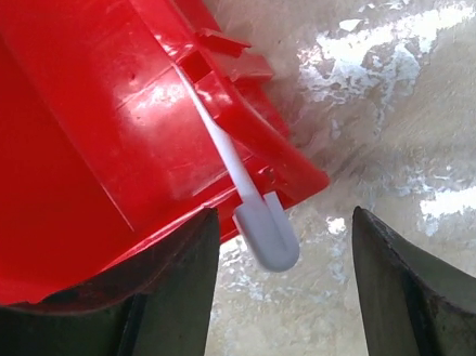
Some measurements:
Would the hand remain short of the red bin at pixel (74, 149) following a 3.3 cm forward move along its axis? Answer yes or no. yes
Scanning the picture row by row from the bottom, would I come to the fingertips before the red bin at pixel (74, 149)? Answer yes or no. yes
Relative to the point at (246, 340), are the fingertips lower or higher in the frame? higher
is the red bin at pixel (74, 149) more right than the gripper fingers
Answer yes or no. no
